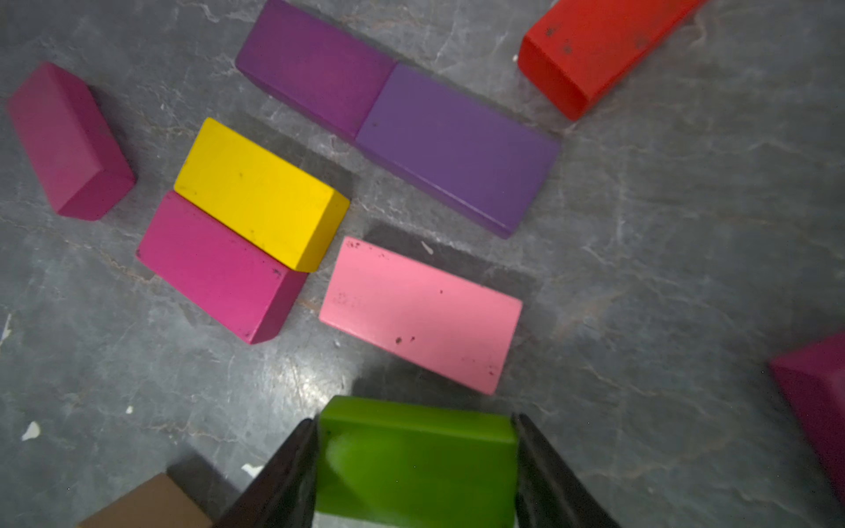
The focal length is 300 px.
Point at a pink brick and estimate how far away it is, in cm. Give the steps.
Location: (421, 315)
Edges: (329, 281), (508, 349)
Size in pixels = √((508 - 329)² + (349 - 281)²) = 191 px
Physical size ≈ 6.0 cm
Distance = focal length · physical size / size in pixels = 300 · 6.0 / 191 = 9.4 cm
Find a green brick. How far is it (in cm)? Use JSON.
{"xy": [416, 467], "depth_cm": 8.6}
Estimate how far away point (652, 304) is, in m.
0.095
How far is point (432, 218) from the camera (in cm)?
10.9
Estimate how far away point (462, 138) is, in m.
0.094
